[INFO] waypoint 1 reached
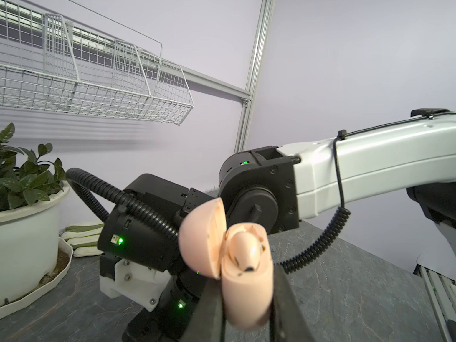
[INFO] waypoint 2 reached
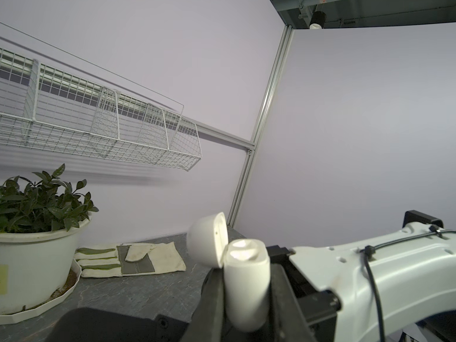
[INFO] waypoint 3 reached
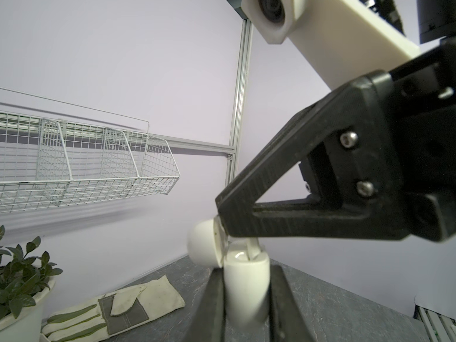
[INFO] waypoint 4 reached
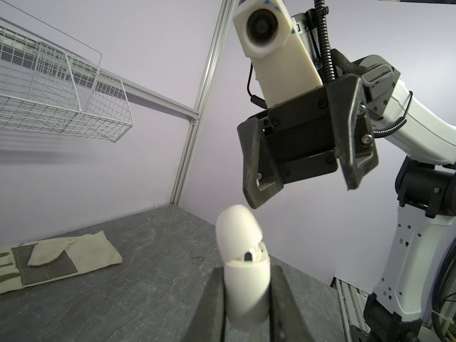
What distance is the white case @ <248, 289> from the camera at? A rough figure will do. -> 8 cm
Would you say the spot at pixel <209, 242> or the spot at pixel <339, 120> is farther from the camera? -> The spot at pixel <209, 242>
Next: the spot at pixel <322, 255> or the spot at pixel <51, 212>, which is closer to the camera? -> The spot at pixel <51, 212>
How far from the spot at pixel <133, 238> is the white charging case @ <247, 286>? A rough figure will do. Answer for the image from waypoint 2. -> 69 cm
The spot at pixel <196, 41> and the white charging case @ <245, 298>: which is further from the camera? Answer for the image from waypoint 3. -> The spot at pixel <196, 41>
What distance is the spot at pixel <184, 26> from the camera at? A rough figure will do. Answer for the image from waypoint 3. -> 63 cm
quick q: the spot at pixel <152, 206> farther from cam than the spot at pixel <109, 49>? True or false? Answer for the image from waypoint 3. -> True
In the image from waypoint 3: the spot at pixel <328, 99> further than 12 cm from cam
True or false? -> False
